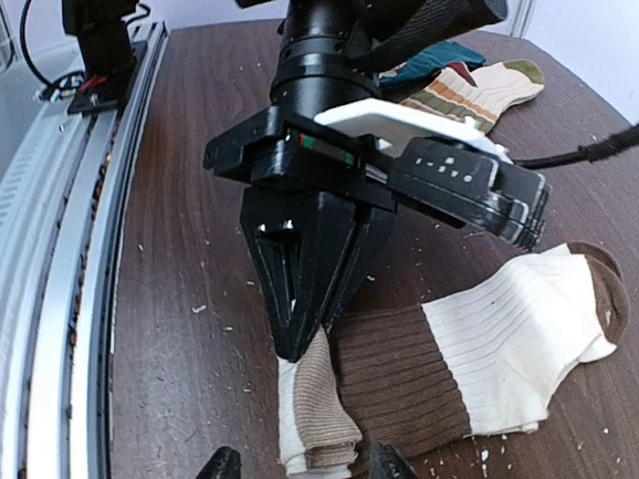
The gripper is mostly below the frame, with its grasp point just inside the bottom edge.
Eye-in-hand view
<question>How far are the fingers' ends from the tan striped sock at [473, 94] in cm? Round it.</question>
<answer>41cm</answer>
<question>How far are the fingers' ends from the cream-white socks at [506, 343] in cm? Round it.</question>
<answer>15cm</answer>
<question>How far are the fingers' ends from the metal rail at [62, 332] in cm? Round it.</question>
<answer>18cm</answer>
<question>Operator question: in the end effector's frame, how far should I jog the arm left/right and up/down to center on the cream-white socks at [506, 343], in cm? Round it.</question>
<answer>11cm right, 3cm down</answer>
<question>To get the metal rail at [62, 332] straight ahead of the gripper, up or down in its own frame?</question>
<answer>down</answer>
